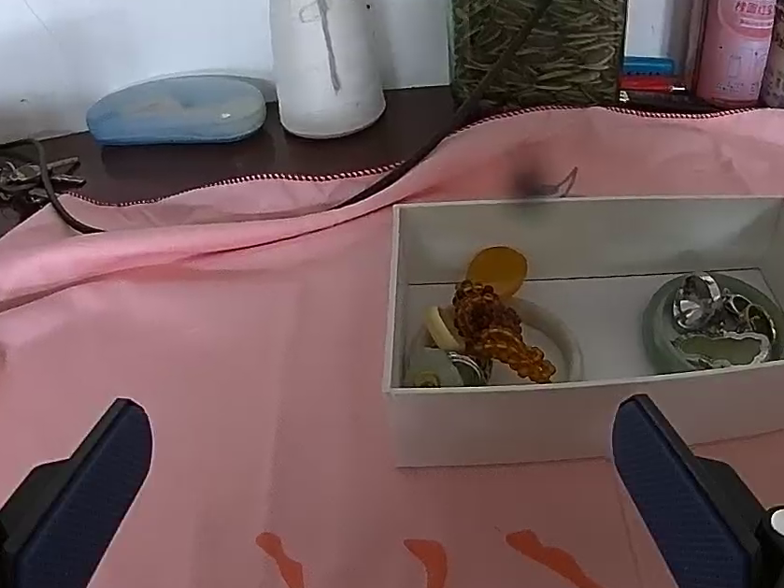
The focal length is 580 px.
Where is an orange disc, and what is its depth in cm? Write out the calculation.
Pixel: (499, 267)
Opposite edges: (473, 255), (524, 281)
Size in pixels = √((524 - 473)² + (281 - 255)²) = 57 px
True size ≈ 2.4 cm
Depth = focal length · true size / size in pixels = 580 · 2.4 / 57 = 24.4 cm
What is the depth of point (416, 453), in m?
0.19
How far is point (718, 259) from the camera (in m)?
0.24
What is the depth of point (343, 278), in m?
0.27
